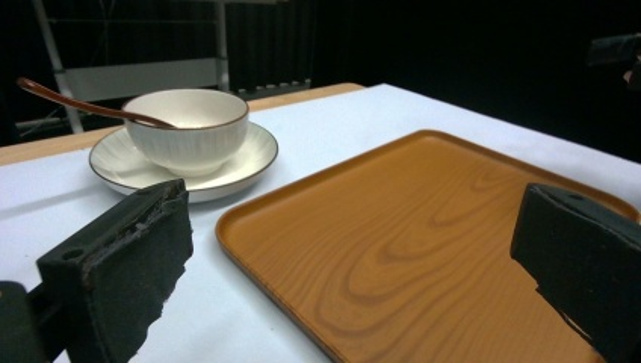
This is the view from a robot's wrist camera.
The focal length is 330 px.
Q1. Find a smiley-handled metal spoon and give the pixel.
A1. not in view

Q2. what is distance of the spot at pixel [513, 291] to the camera
[meters]
A2. 0.246 m

Q3. Locate a bowl and estimate the distance from the camera (meters).
A3. [188, 129], 0.272 m

Q4. How far does the spot at pixel [182, 86] lie from the point of view of this shot? [meters]
A4. 1.749 m

